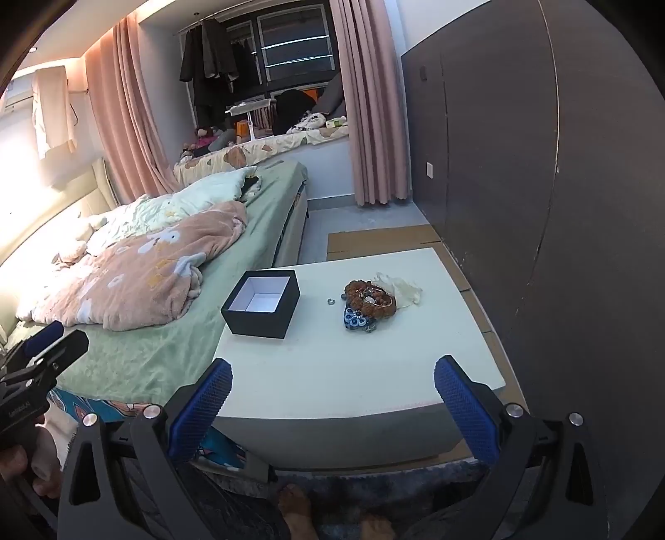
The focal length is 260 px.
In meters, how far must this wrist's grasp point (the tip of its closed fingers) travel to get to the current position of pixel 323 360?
0.256

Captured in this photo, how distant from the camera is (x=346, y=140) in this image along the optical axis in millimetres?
1701

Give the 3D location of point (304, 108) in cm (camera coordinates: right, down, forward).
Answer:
(-25.7, -160.5, 191.3)

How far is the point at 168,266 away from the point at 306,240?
115.8 centimetres

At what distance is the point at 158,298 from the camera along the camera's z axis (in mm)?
481

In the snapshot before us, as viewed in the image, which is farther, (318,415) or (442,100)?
(442,100)

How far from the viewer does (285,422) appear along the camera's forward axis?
305mm

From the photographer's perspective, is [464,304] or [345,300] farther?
[345,300]

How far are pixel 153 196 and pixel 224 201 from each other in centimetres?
152.1

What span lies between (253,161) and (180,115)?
125.3cm

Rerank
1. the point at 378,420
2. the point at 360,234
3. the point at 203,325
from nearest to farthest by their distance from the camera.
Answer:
1. the point at 378,420
2. the point at 203,325
3. the point at 360,234

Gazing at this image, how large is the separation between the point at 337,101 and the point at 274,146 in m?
0.655

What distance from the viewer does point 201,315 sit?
49.5 cm

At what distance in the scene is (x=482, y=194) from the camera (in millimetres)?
848

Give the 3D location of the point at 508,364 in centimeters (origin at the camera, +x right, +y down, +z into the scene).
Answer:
(64.3, 29.0, 73.8)

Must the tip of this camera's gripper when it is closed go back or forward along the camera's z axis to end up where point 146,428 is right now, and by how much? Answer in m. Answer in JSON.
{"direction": "back", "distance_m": 0.074}

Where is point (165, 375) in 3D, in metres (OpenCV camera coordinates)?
(-0.304, 0.165, 0.373)

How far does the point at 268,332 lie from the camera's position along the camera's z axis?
0.416 metres

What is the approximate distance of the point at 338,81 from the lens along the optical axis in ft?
5.315

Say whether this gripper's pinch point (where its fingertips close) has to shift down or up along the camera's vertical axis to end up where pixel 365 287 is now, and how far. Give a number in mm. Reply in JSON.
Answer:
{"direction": "up", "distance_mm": 31}

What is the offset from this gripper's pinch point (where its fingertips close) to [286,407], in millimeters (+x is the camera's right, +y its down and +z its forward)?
(-62, 130, 185)

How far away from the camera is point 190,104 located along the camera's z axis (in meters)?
2.011

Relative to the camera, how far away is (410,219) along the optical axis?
169.9 cm

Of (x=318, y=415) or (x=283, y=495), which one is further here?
(x=283, y=495)

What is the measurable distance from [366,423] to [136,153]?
2.515m

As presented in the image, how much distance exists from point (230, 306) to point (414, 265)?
378 mm

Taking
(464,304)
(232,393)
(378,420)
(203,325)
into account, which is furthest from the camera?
(203,325)
